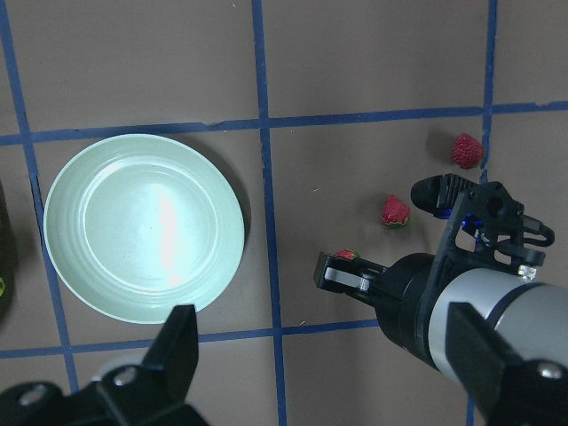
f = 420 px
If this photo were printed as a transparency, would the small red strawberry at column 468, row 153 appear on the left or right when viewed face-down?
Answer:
left
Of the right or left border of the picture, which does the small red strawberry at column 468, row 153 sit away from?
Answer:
left
